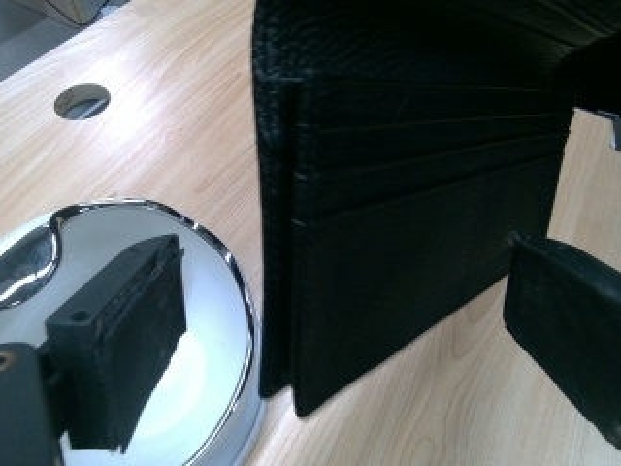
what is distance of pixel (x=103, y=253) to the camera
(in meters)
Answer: Pixel (x=103, y=253) sits about 0.205 m away.
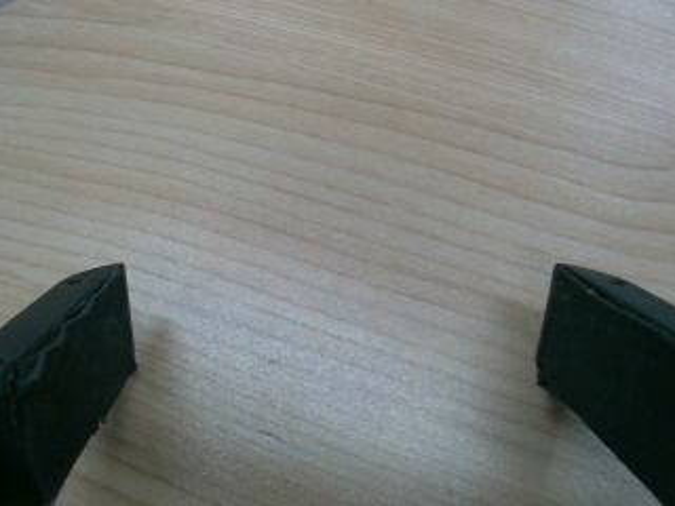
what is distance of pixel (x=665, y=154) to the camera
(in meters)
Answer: Pixel (x=665, y=154) sits about 0.126 m away.
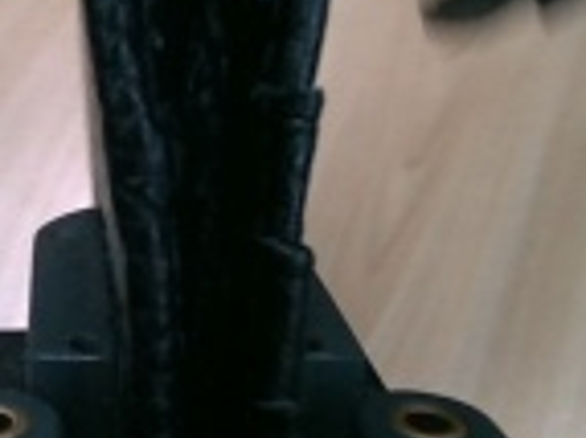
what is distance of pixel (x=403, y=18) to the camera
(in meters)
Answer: Pixel (x=403, y=18) sits about 0.393 m away.
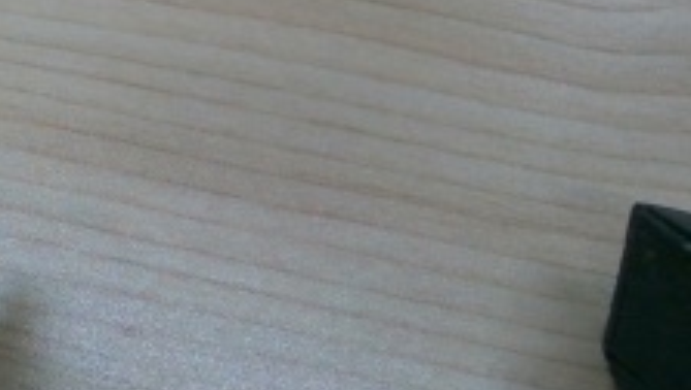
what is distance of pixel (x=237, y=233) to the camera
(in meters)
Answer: Pixel (x=237, y=233) sits about 0.102 m away.
